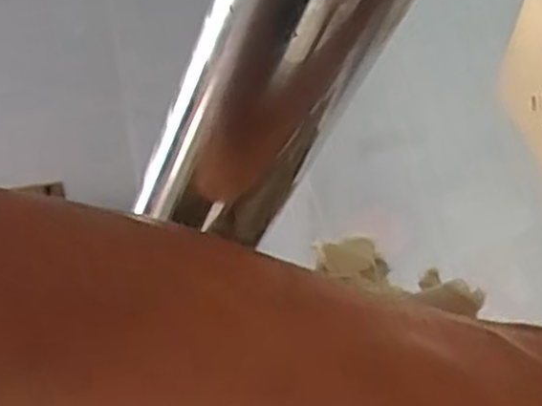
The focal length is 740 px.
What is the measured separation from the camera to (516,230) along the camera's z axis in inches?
22.01

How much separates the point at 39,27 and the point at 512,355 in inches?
11.95

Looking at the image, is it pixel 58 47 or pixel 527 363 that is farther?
pixel 58 47

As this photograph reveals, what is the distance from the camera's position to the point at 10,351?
211 mm

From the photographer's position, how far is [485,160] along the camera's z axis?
0.555m

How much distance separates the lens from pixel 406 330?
0.803 ft

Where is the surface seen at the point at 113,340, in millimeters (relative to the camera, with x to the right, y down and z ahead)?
(-46, 39, 216)

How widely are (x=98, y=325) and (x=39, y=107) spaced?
0.931 feet

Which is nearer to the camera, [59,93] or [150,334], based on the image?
[150,334]

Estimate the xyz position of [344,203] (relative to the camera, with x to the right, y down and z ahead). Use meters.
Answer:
(0.055, -0.002, 0.591)

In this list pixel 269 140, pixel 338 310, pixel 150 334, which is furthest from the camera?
pixel 269 140

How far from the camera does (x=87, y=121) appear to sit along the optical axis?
0.480m

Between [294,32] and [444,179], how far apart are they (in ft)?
1.106

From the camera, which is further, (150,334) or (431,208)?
(431,208)

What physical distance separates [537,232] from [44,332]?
424 millimetres

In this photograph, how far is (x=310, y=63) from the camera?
10.49 inches

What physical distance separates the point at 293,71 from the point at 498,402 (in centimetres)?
12.4

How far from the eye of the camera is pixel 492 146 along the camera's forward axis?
21.69 inches

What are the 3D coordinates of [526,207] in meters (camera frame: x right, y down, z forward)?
(0.177, 0.001, 0.554)

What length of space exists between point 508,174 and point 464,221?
0.047 meters

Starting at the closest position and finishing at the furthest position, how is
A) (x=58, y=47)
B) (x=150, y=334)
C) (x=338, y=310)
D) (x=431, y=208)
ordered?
1. (x=150, y=334)
2. (x=338, y=310)
3. (x=58, y=47)
4. (x=431, y=208)

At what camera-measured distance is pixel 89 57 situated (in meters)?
0.444

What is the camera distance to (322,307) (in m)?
0.241
